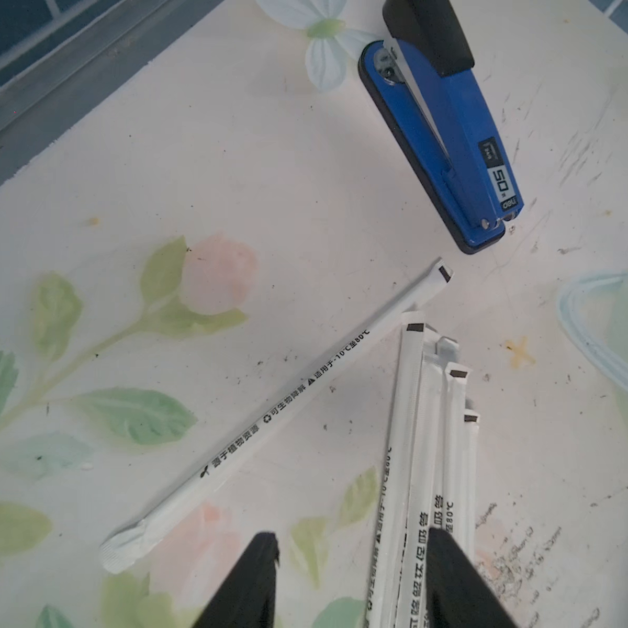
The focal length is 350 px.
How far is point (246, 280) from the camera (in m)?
0.20
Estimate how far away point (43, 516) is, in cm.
15.6
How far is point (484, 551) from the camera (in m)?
0.20
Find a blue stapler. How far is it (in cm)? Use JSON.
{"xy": [415, 73], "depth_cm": 21.5}
